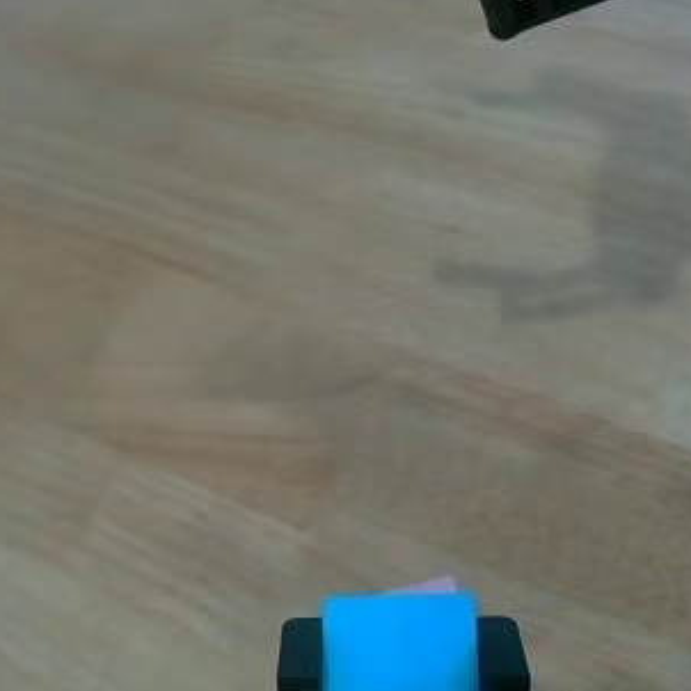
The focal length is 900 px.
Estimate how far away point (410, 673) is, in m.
0.162
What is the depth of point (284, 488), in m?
0.304
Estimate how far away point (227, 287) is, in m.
0.346
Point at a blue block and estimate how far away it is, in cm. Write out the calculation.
Position in the image: (403, 689)
Edge pixels: (324, 677), (477, 674)
Size in the image = sqrt((477 - 324)**2 + (677 - 674)**2) = 153 px
True size ~ 2.8 cm
Depth = focal length * true size / size in the image = 900 * 2.8 / 153 = 16.5 cm
